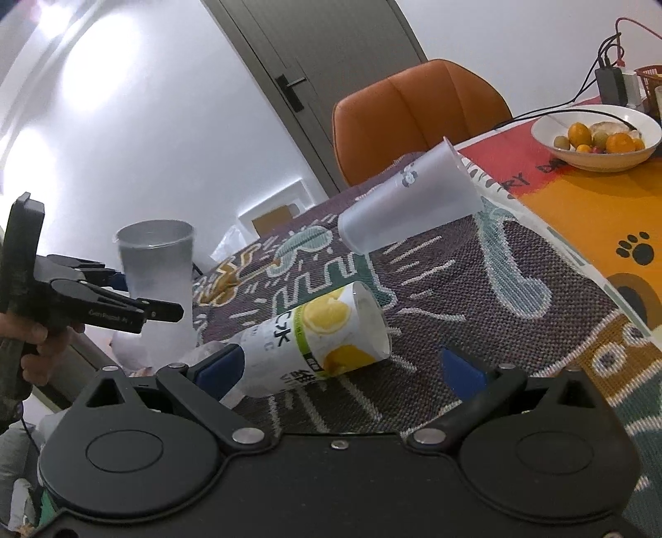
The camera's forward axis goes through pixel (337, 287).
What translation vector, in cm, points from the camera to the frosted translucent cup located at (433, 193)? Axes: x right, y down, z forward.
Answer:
(9.1, -7.8, 28.3)
